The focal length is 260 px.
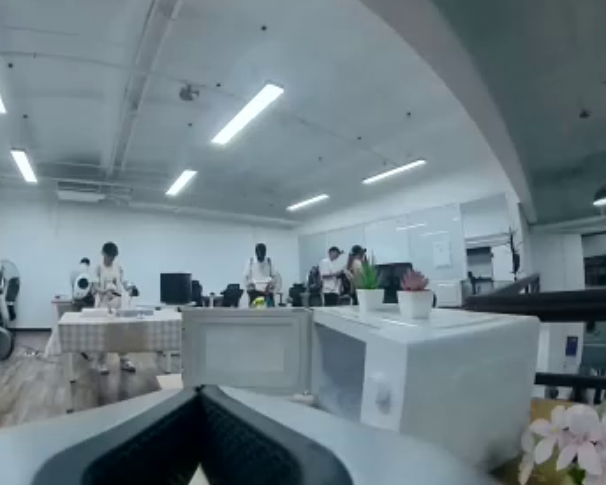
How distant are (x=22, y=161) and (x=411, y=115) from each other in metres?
5.93

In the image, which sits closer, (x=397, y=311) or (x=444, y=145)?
(x=397, y=311)

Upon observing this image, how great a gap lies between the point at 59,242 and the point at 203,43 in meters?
4.44

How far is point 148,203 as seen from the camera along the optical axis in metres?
4.79

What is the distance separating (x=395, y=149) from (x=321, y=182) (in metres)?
1.70

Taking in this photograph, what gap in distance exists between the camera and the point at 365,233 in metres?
5.84

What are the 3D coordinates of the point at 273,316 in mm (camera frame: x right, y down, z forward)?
(-71, 196, 694)

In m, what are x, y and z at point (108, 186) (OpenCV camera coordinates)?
(-3.678, -1.191, 4.177)

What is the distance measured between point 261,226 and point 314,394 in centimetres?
581.1

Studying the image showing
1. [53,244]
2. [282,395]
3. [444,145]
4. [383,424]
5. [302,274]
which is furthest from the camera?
[302,274]

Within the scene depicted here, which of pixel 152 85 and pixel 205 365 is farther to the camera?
pixel 152 85

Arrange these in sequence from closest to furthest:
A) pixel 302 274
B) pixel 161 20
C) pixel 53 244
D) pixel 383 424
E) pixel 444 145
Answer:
pixel 383 424
pixel 161 20
pixel 53 244
pixel 444 145
pixel 302 274

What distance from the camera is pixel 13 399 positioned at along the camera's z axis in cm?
113.8

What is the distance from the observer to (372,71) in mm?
3184

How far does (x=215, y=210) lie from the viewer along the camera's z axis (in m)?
5.66

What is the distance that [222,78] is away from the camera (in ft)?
9.55

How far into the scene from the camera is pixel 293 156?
4927 millimetres

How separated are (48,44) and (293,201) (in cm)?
558.5

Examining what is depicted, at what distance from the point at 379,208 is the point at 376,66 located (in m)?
3.06

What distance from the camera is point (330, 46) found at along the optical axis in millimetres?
2747

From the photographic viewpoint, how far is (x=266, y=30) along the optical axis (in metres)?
2.40

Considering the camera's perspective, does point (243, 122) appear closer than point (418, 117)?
Yes

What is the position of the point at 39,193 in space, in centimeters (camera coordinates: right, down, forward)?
(-504.5, -111.6, 350.6)
